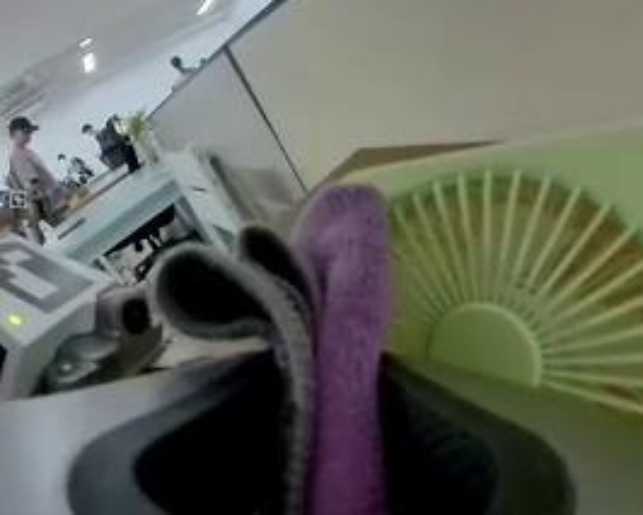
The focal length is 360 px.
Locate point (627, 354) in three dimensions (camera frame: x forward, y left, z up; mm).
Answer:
(81, -79, -30)

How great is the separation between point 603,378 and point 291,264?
0.311 ft

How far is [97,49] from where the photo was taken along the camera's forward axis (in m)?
3.512

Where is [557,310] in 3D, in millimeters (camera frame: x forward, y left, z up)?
(93, -65, -17)

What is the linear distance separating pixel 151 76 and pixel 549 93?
16.228 feet

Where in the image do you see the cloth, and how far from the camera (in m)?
(339, 325), 0.104 m

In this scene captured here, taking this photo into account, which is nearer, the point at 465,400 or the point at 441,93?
the point at 465,400

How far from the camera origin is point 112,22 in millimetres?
3020

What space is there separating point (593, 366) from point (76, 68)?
5.137 meters

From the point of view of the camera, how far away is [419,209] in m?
0.120

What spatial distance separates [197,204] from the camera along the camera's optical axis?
1.023 meters

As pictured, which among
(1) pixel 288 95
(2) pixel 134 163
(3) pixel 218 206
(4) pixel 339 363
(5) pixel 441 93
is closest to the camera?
(4) pixel 339 363

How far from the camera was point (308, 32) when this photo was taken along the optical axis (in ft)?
1.487

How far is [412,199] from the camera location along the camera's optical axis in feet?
0.398

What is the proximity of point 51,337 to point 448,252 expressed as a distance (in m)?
0.151

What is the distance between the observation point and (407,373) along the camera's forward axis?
0.316 feet

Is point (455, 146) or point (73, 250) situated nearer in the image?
point (455, 146)

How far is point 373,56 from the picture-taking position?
403 mm
